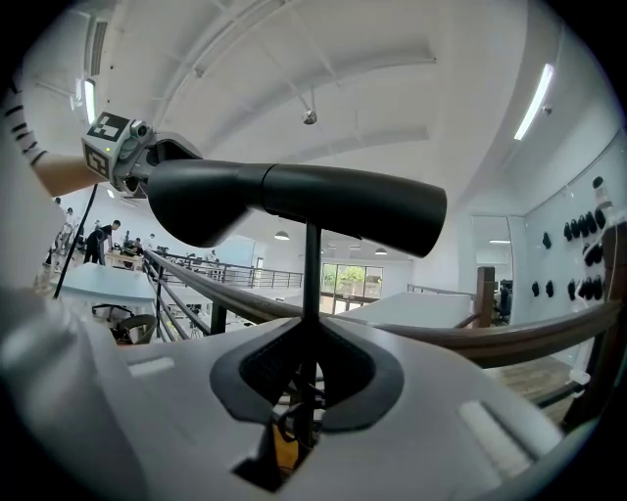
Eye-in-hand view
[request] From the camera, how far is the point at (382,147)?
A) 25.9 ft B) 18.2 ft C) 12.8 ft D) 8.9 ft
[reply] D
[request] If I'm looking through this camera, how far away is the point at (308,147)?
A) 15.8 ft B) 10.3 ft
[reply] B
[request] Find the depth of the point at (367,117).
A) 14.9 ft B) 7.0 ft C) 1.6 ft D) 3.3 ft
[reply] B
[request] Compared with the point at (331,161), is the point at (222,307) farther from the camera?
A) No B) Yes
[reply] A
